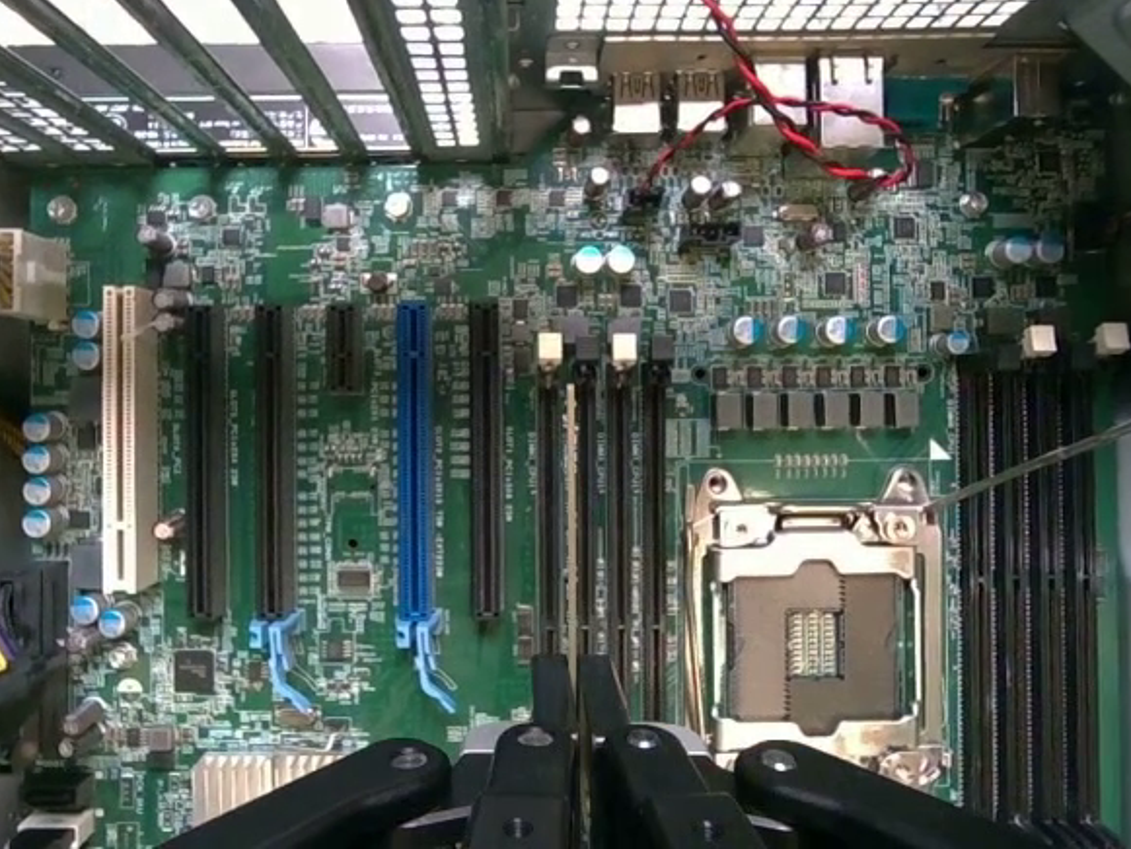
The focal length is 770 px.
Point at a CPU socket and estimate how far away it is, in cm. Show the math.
Location: (810, 637)
Opposite edges: (702, 631), (943, 624)
Apparent size = √((943 − 702)² + (631 − 624)²) = 241 px
Real size ≈ 7.2 cm
Distance = focal length × real size / apparent size = 770 × 7.2 / 241 = 23.0 cm
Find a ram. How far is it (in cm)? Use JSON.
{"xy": [571, 501], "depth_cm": 22.3}
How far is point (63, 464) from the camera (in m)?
0.223
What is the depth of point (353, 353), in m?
0.221
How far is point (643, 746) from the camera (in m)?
0.109
